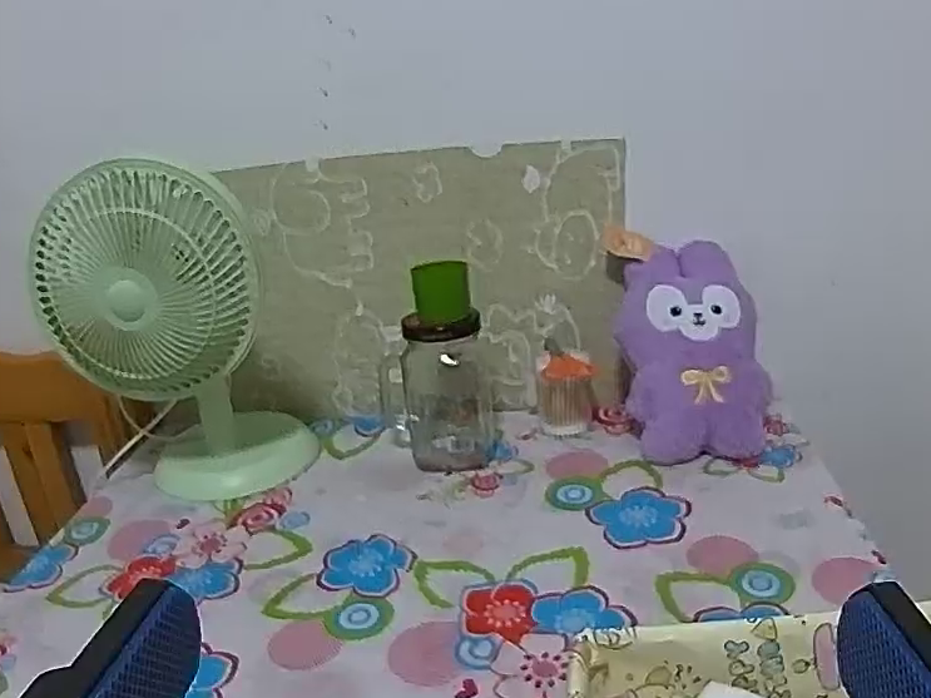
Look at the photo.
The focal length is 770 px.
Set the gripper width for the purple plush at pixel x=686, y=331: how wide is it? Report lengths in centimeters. I'd put it at 11.9cm.
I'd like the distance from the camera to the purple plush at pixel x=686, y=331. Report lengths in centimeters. Around 70.1cm.
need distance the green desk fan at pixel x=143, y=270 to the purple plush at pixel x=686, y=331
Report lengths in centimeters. My estimate is 47.7cm.
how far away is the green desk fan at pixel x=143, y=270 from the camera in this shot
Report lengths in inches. Around 22.2in.
